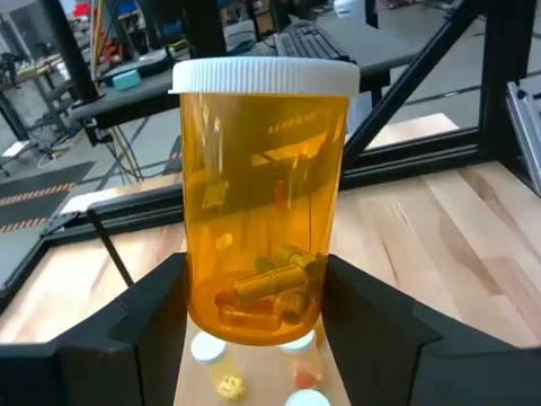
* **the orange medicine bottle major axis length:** 6 centimeters
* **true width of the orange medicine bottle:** 4 centimeters
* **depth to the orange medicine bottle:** 8 centimeters
